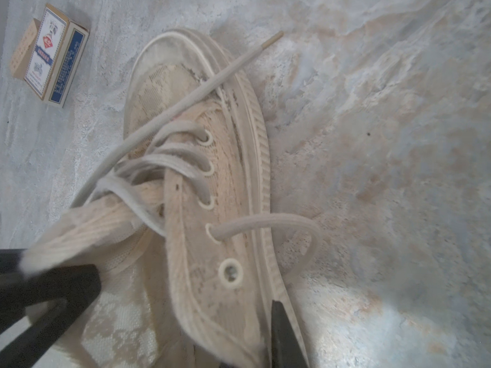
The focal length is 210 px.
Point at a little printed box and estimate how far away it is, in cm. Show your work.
Location: (62, 37)
Endpoints: (40, 97), (68, 17)
Apparent span = sqrt((68 - 40)^2 + (97 - 17)^2) = 85 px
Actual span ≈ 9.1 cm
Distance from the camera = focal length * actual span / apparent span = 210 * 9.1 / 85 = 22.5 cm
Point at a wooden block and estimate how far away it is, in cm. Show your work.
Location: (22, 54)
Endpoints: (14, 77), (33, 19)
Apparent span = sqrt((33 - 14)^2 + (77 - 19)^2) = 61 px
Actual span ≈ 7.9 cm
Distance from the camera = focal length * actual span / apparent span = 210 * 7.9 / 61 = 27.2 cm
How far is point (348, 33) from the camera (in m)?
0.136
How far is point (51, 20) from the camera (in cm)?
24.3
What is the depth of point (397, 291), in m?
0.120
